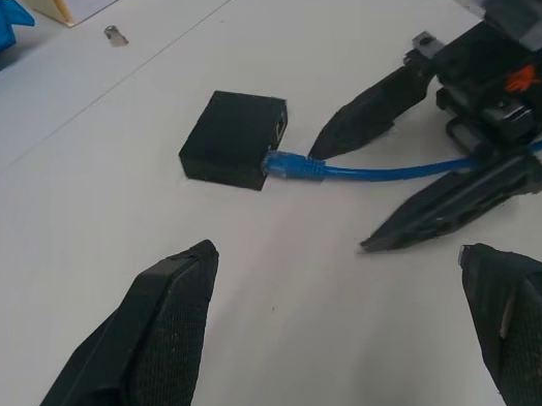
- open gripper how much for the small black box at 238,127, in centimetres? Digits only.
= 4.8
- In this picture, how far from the camera is the small black box at 238,127, in centimetres? Digits only.
= 22.3
